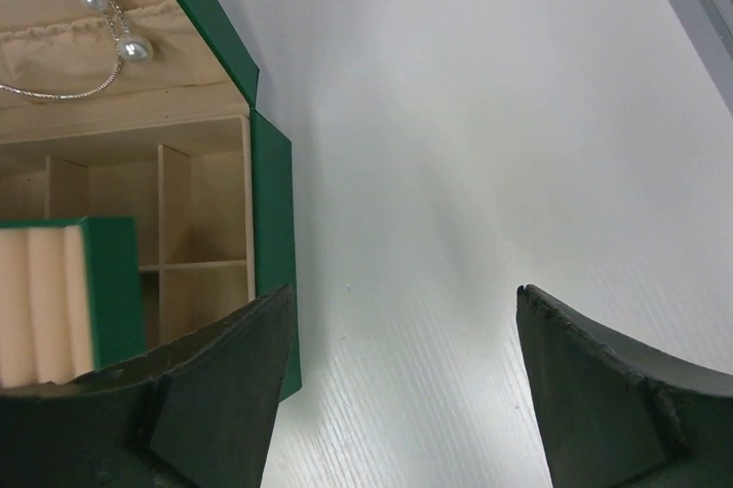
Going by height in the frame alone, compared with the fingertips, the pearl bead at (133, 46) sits higher.
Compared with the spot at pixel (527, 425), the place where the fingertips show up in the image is higher.
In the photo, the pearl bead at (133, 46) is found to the left of the gripper.
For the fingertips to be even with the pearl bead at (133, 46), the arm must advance 5.2 inches.
